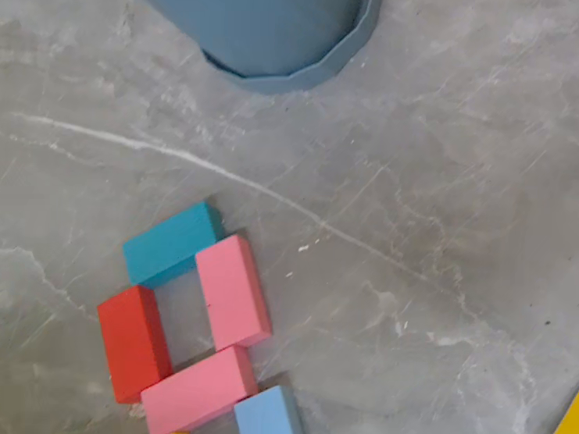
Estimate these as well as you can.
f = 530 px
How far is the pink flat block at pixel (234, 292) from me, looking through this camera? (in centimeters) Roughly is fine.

Depth: 33 centimeters.

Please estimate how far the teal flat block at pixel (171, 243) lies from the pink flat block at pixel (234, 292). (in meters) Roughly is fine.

That's roughly 0.05 meters.

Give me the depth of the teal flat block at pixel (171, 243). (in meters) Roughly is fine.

Roughly 0.35 meters.

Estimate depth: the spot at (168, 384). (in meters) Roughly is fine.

It's 0.32 meters away.

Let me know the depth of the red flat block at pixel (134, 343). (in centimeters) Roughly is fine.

Depth: 34 centimeters.

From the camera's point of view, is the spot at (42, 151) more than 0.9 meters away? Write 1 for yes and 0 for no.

0

